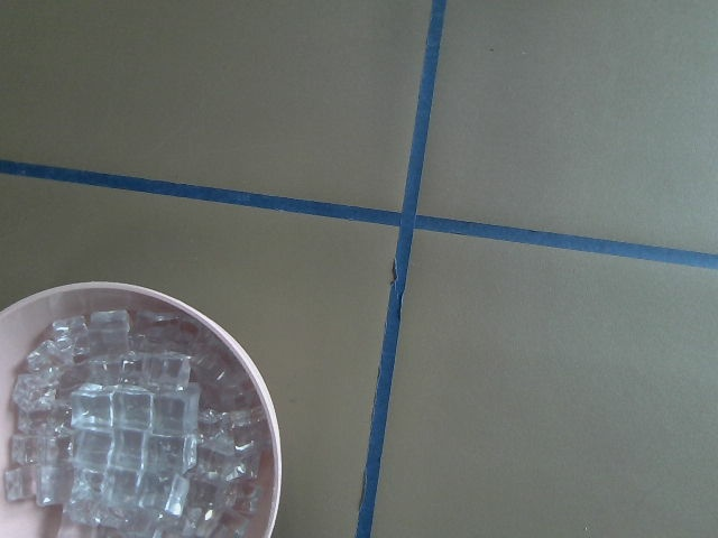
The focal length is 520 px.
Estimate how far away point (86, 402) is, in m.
0.317
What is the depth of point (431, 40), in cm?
38.2
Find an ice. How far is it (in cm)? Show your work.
Location: (20, 476)
Edge pixels: (20, 466), (20, 499)
Size in the image = 499 − 466 = 33 px
True size ≈ 2.0 cm
Depth = focal length × true size ÷ size in the image = 520 × 2.0 ÷ 33 = 31.5 cm
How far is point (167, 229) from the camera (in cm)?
38.4
